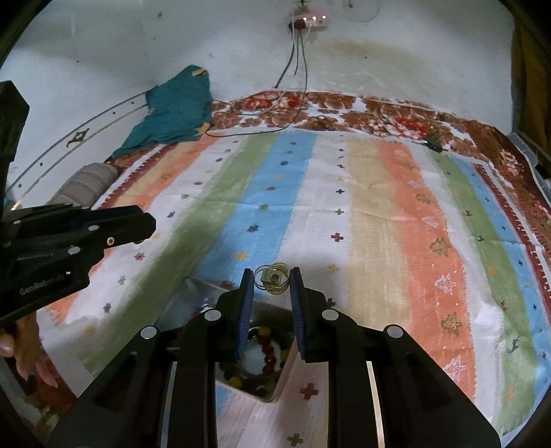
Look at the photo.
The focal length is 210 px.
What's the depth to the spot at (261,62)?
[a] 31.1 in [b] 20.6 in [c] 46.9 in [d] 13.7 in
a
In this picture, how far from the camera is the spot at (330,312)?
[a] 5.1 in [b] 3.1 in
b
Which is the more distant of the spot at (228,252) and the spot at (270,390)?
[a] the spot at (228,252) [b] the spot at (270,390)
a
